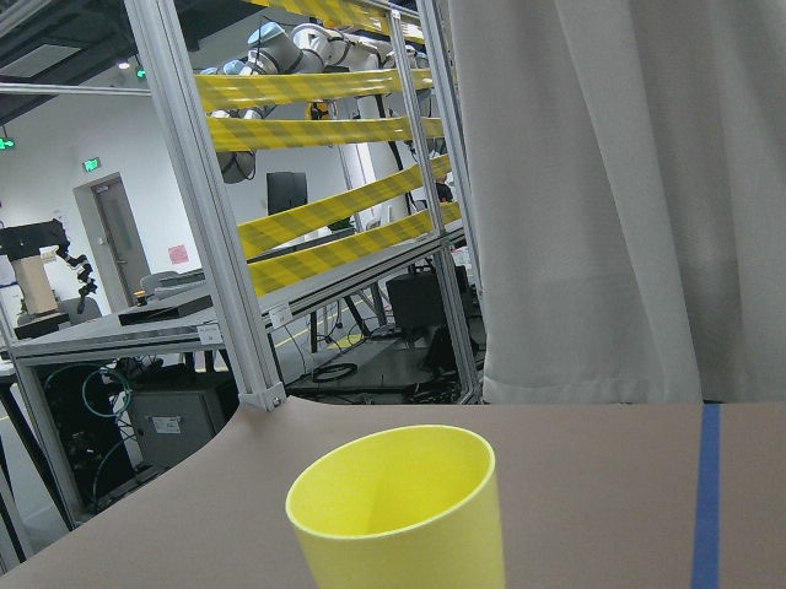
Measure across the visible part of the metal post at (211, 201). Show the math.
Real span ~ 3.9 cm
Endpoints: (186, 209), (227, 197)
Apparent span = sqrt((227 - 186)**2 + (209 - 197)**2) = 43 px
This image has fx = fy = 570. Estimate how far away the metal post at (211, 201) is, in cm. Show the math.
Depth = focal length * real span / apparent span = 570 * 3.9 / 43 = 51.7 cm
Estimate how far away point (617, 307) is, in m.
0.978
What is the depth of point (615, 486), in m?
0.325
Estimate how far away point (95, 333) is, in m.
1.875
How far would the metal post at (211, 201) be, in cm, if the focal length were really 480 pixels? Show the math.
Depth = focal length * real span / apparent span = 480 * 3.9 / 43 = 43.5 cm
